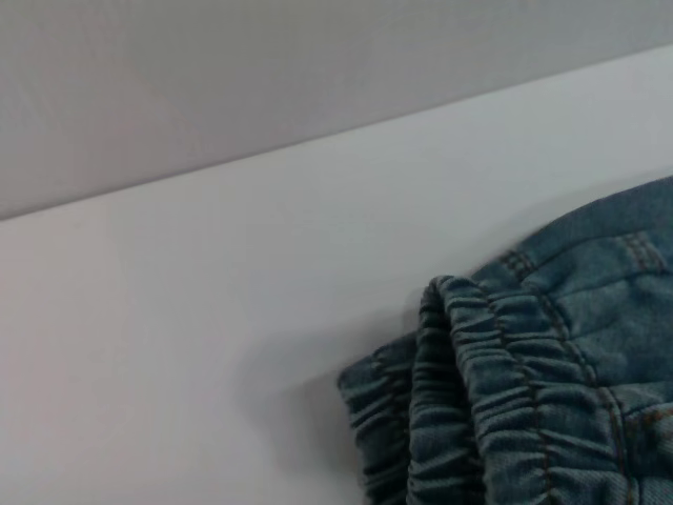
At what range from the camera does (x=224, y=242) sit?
300 mm

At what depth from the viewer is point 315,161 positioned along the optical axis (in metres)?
0.326

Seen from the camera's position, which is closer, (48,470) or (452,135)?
(48,470)

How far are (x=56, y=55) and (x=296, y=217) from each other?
0.121 metres

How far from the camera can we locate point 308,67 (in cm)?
29.0

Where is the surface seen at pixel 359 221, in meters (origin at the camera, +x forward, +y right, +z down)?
(0.303, 0.014, -0.017)

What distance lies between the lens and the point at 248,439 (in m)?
0.247

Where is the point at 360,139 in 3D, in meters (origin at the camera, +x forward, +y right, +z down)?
(0.333, 0.016, -0.061)

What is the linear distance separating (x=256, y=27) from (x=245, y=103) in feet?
0.134

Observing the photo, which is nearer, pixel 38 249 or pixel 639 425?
pixel 639 425

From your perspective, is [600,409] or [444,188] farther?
[444,188]

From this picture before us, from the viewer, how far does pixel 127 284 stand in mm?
289

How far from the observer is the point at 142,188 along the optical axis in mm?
319

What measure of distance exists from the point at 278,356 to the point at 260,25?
0.136 meters

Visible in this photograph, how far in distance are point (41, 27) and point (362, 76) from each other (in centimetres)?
13.9

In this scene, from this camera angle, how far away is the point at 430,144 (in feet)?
1.078

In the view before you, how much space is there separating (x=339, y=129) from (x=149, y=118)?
0.097 meters

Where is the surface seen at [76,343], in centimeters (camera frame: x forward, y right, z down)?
(27.4, -10.7, 3.7)

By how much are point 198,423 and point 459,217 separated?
0.149 metres

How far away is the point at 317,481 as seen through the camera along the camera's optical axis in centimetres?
23.7

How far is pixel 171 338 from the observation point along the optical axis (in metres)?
0.273
